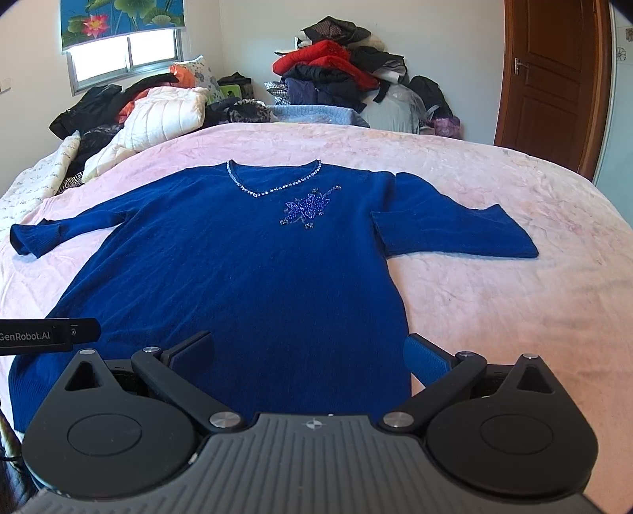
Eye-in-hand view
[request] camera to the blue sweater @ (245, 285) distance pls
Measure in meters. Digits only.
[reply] 0.286
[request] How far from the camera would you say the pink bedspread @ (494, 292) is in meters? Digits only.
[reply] 0.262
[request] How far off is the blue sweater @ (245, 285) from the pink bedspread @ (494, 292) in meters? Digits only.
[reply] 0.254
